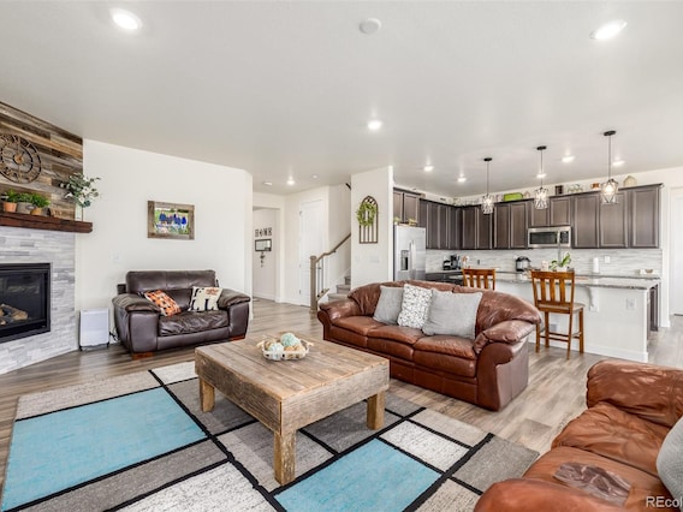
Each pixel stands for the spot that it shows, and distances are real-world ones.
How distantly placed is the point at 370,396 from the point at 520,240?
612 centimetres

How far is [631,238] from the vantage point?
578 centimetres

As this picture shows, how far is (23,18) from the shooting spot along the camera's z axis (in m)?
2.15

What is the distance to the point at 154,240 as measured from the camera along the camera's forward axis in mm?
5073

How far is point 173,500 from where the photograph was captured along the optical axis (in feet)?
5.39

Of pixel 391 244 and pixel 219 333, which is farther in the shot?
pixel 391 244

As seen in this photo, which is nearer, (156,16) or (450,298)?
(156,16)

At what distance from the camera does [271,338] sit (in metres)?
2.80

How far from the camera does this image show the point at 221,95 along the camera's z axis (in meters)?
3.16

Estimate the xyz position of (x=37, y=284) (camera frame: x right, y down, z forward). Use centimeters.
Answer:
(-346, 32, 384)

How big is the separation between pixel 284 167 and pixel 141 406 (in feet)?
13.7

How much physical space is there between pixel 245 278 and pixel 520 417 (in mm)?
4917

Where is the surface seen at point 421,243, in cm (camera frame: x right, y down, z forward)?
(147, -23, 625)

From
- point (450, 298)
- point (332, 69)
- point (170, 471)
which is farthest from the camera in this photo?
point (450, 298)

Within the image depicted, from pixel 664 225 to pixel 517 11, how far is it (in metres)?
5.81

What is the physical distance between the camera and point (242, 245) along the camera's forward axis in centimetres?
603

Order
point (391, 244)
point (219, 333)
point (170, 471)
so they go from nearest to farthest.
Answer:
1. point (170, 471)
2. point (219, 333)
3. point (391, 244)

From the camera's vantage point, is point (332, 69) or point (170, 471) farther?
point (332, 69)

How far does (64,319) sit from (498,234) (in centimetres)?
763

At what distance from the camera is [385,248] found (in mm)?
5693

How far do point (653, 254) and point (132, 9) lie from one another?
776cm

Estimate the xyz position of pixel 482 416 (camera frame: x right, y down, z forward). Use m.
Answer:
(1.06, 1.20, 2.55)

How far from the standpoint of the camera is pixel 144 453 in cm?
203
